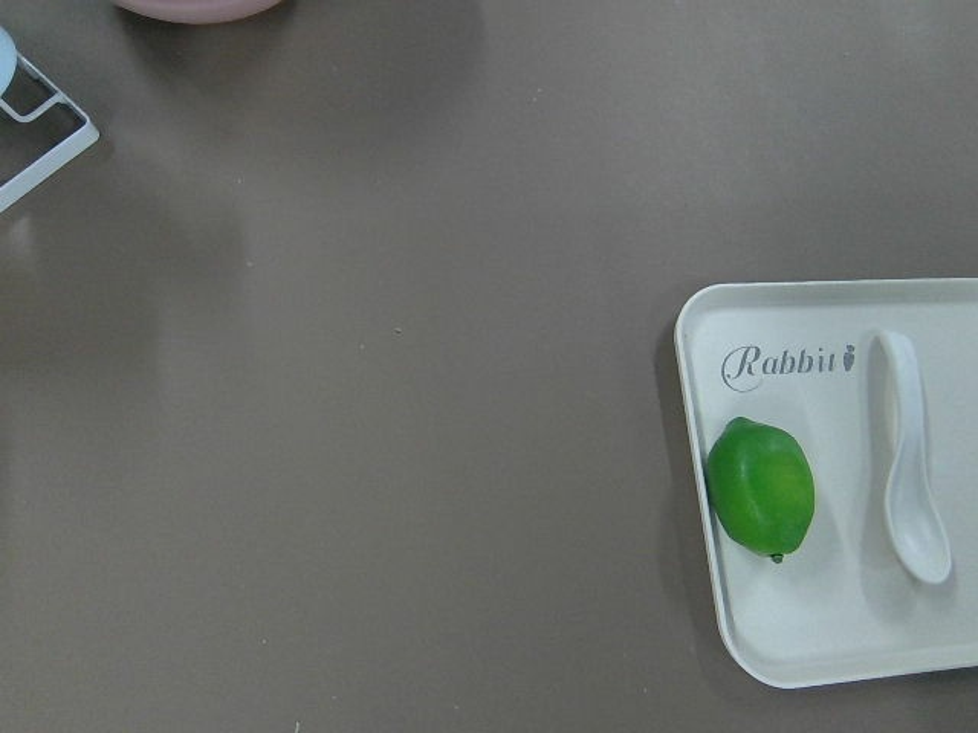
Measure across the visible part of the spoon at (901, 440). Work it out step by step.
Actual size ≈ 14.4 cm
Edges: (883, 330), (925, 581)
Size in pixels = sqrt((925 - 883)^2 + (581 - 330)^2) = 254 px
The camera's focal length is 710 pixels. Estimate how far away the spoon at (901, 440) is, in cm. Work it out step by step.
Distance from the camera = focal length * actual size / size in pixels = 710 * 14.4 / 254 = 40.3 cm
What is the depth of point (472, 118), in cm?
43.9
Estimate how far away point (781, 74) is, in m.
0.480
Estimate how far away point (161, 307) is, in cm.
38.2
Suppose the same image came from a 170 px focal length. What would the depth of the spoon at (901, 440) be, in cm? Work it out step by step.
Distance from the camera = focal length * actual size / size in pixels = 170 * 14.4 / 254 = 9.6 cm
